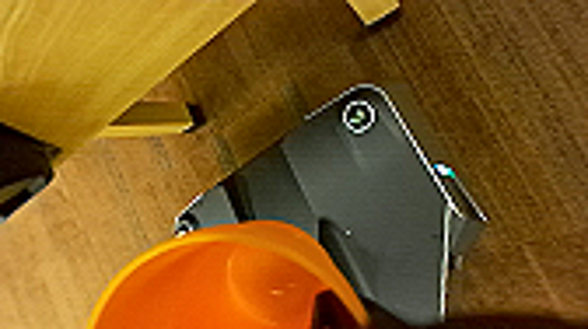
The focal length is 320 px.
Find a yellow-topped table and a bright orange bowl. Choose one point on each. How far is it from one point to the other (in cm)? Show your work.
Yellow-topped table: at (96, 61), depth ≈ 20.2 cm
Bright orange bowl: at (232, 281), depth ≈ 15.7 cm
Offset in the image plane ≈ 15.8 cm
Depth offset = 20.2 − 15.7 = 4.5 cm
Straight-line distance = √(offset in the image plane² + depth offset²) = √(15.8² + 4.5²) = 16.4 cm
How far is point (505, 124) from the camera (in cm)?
68.3
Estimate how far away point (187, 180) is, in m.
1.177
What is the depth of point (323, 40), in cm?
84.3
